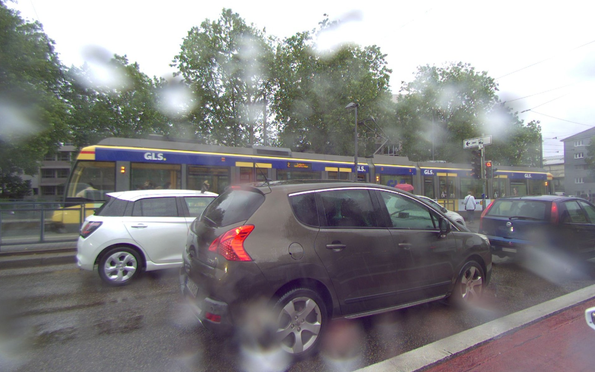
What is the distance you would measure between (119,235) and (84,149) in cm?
660

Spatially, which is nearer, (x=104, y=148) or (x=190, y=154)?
(x=104, y=148)

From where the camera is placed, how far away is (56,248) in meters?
6.83

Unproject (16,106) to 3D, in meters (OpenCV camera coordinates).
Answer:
(-21.98, -6.00, 24.45)

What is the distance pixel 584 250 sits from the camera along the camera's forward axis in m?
6.02

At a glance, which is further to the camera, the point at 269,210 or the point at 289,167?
the point at 289,167

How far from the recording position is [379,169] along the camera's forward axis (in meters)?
15.9

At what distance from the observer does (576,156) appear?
73028 mm

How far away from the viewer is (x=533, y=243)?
5813mm

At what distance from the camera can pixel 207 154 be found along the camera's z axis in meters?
11.5

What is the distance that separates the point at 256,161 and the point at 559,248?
31.8ft

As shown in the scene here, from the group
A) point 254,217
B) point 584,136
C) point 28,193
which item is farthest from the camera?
point 584,136

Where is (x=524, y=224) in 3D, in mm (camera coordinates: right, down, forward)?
(4374, 714, 5905)

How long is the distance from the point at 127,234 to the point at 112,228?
0.78 feet

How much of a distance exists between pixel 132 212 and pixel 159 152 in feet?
20.0

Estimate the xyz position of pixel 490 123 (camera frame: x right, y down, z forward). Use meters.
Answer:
(26.08, -8.12, 41.55)

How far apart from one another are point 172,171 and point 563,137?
96.0 m

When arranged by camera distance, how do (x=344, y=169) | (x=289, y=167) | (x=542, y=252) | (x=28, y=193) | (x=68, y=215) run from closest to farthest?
1. (x=542, y=252)
2. (x=68, y=215)
3. (x=289, y=167)
4. (x=344, y=169)
5. (x=28, y=193)

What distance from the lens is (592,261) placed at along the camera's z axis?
526 centimetres

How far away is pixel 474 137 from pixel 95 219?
55.8ft

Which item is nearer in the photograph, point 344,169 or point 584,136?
point 344,169

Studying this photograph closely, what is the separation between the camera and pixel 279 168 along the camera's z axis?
13.1 meters

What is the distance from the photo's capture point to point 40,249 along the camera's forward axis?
6659 millimetres
